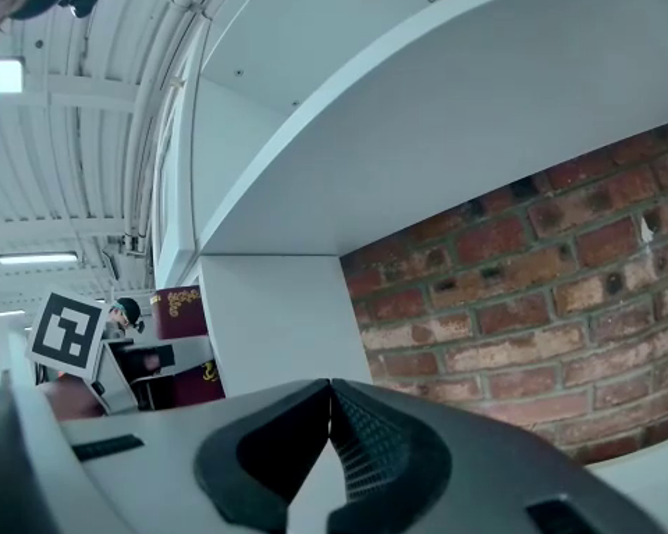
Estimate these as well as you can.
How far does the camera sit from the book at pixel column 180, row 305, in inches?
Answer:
7.5 inches
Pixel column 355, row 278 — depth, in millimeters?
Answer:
429 millimeters
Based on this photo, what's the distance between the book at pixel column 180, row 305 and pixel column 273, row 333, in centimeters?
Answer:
10.5 centimeters
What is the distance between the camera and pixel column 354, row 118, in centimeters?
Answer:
9.1 centimeters
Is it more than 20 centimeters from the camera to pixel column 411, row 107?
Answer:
no
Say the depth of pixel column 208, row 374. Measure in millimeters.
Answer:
183 millimeters
